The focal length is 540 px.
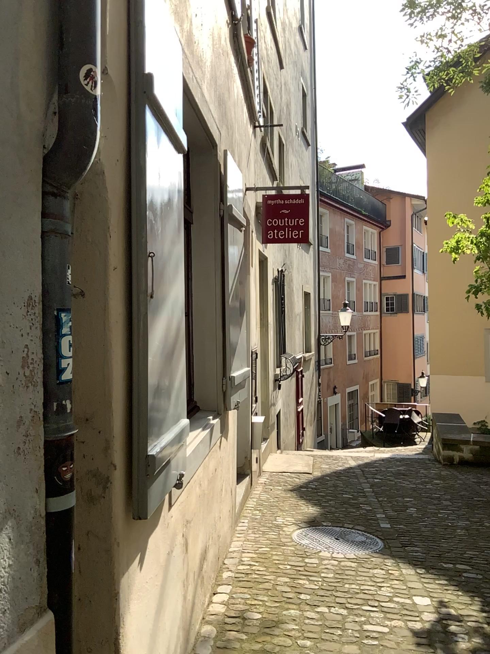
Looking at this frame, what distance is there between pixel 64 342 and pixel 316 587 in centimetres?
263

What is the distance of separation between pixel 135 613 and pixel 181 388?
85 cm

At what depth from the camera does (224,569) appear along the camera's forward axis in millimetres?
3527

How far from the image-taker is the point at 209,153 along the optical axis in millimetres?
3537

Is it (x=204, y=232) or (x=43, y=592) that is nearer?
(x=43, y=592)

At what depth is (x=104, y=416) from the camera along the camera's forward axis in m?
1.64

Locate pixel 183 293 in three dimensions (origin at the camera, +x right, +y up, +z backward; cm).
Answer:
(-31, 15, -267)

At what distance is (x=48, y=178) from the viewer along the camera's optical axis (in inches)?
52.4

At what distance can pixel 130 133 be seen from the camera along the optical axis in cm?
167

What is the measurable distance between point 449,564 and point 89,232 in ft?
11.2

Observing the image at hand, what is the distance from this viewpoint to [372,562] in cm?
372

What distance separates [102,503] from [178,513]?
75 cm

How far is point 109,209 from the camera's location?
1.63 metres

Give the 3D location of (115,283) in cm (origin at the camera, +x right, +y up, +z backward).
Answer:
(-40, 13, -165)

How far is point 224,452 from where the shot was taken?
12.2 ft

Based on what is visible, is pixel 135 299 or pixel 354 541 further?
pixel 354 541

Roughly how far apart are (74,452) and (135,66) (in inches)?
46.2

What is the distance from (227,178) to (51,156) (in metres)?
2.45

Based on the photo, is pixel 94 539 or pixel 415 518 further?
pixel 415 518

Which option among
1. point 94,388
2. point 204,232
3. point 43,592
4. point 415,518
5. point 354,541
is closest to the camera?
point 43,592

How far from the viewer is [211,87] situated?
3.54 m

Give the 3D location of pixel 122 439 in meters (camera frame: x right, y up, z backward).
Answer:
(-0.38, -0.35, -1.68)

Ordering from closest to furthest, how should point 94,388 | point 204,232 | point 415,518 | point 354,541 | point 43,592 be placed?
point 43,592 < point 94,388 < point 204,232 < point 354,541 < point 415,518
